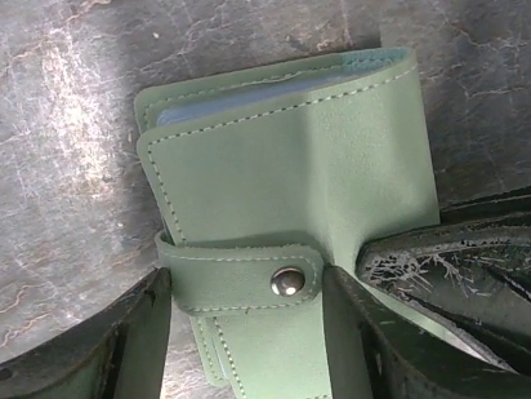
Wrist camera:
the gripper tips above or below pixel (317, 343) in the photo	Above
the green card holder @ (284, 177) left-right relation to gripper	Right
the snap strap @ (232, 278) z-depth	14 centimetres
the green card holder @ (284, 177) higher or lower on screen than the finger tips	Higher
